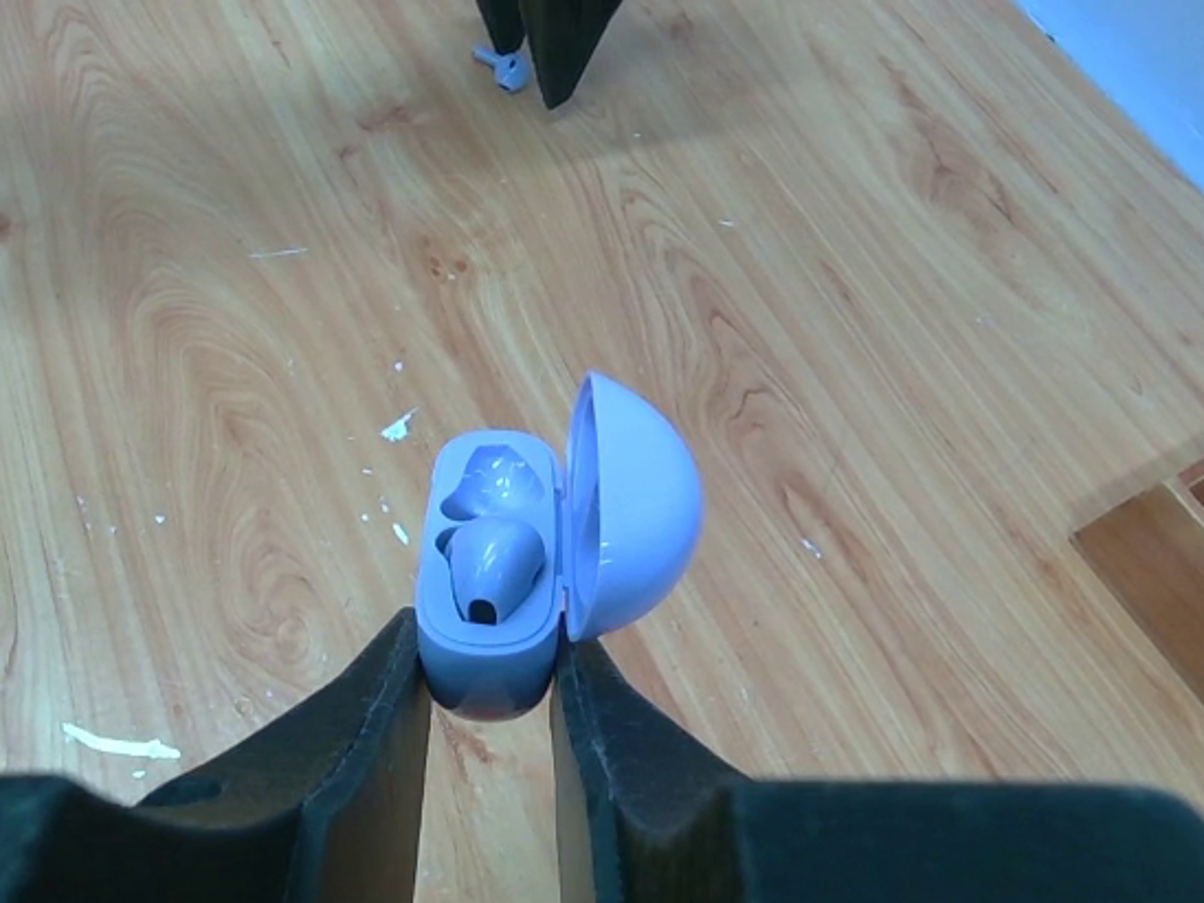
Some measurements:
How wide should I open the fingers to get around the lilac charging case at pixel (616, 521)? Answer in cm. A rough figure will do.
5 centimetres
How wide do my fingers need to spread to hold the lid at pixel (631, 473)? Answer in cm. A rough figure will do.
2 centimetres
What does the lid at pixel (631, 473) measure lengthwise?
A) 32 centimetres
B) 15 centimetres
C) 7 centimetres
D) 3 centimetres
D
